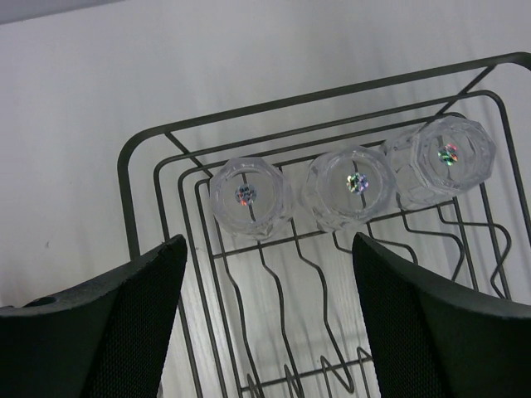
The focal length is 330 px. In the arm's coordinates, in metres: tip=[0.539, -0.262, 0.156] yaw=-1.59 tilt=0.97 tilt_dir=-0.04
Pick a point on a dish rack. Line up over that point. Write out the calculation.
Dish rack: pixel (343, 373)
Going straight down, the gripper lands at: (266, 238)
Offset right in the picture ≈ 0.065 m
Offset up in the picture ≈ -0.119 m
Picture right, in the arm's axes = (cos(yaw), sin(yaw)) = (cos(-1.59), sin(-1.59)) = (-0.019, -1.000)
Picture up, in the arm's axes = (-sin(yaw), cos(yaw)) = (1.000, -0.019)
Move = offset right · picture right + offset up · picture up = 0.065 · (-0.019, -1.000) + (-0.119) · (1.000, -0.019) = (-0.120, -0.063) m
New position = tip + move = (0.539, -0.262) + (-0.120, -0.063) = (0.419, -0.325) m
Length of the move = √((-0.120)² + (-0.063)²) = 0.136 m
Lined up before moving (within 0.02 m)? 0.136 ≥ 0.02, so no
